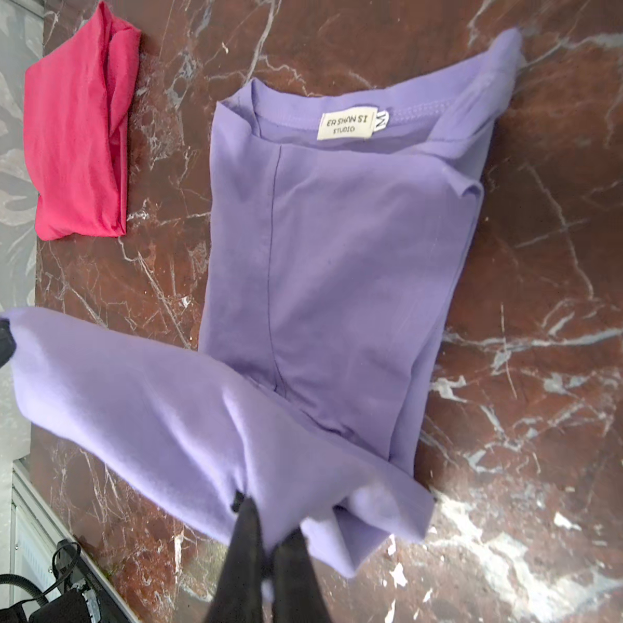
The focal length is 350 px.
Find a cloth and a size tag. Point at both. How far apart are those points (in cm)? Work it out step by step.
Cloth: at (80, 83), depth ≈ 38.8 cm
Size tag: at (346, 124), depth ≈ 22.1 cm
Offset in the image plane ≈ 28.4 cm
Depth offset = 38.8 − 22.1 = 16.7 cm
Straight-line distance = √(offset in the image plane² + depth offset²) = √(28.4² + 16.7²) = 32.9 cm
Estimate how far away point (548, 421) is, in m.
0.166
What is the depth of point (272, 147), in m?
0.249
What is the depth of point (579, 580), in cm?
16.1
